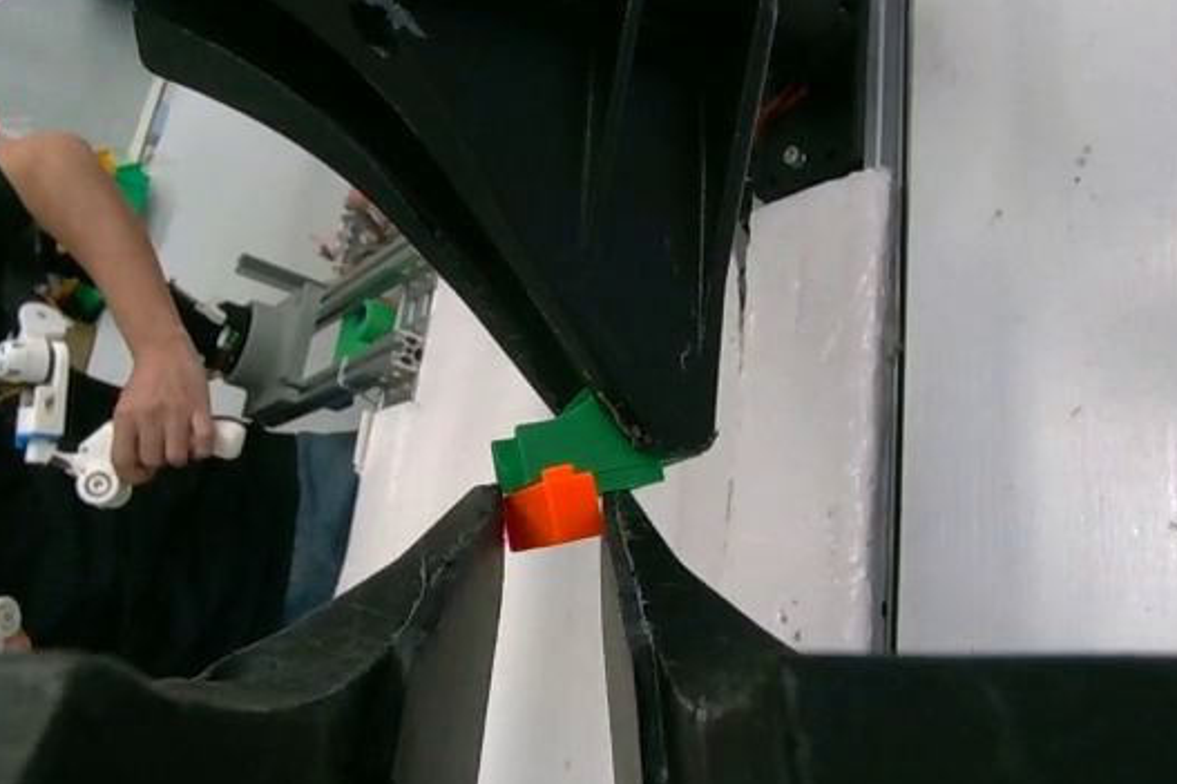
gripper opening for the small orange lego at [554, 510]: 0.4 inches
true length of the small orange lego at [554, 510]: 0.6 inches
3D dist the green lego at [586, 438] to the small orange lego at [554, 510]: 0.7 inches
